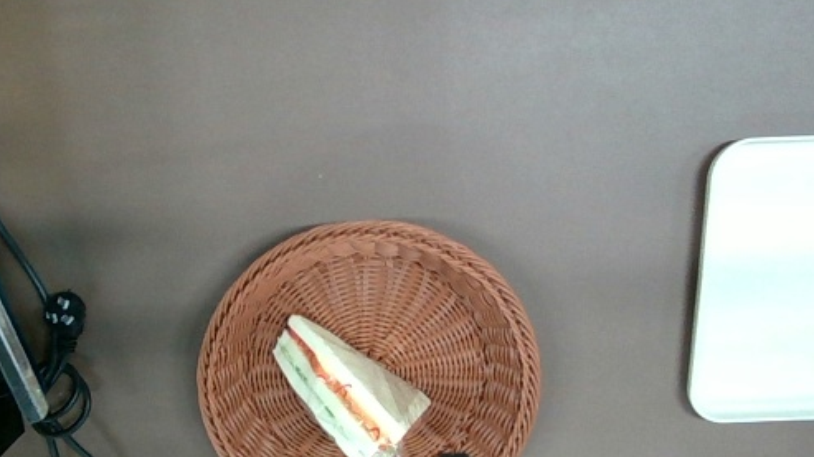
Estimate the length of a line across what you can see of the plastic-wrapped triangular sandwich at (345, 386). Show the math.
Physical span ≈ 6.8 cm
Edges: (320, 424), (365, 357)
Apparent span = √((365 − 320)² + (424 − 357)²) = 81 px
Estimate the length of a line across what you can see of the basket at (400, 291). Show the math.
Physical span ≈ 28.9 cm
Edges: (198, 378), (539, 378)
Apparent span = 539 − 198 = 341 px
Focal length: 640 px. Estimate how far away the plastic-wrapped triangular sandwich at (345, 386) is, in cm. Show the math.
Distance = focal length × physical span ÷ apparent span = 640 × 6.8 ÷ 81 = 53.7 cm
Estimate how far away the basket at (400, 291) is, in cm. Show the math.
Distance = focal length × physical span ÷ apparent span = 640 × 28.9 ÷ 341 = 54.2 cm
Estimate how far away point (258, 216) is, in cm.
57.0
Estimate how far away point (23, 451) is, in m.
0.627
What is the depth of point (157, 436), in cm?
62.1
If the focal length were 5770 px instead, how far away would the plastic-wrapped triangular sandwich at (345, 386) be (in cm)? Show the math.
Distance = focal length × physical span ÷ apparent span = 5770 × 6.8 ÷ 81 = 484.4 cm
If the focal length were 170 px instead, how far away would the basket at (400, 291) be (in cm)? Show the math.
Distance = focal length × physical span ÷ apparent span = 170 × 28.9 ÷ 341 = 14.4 cm
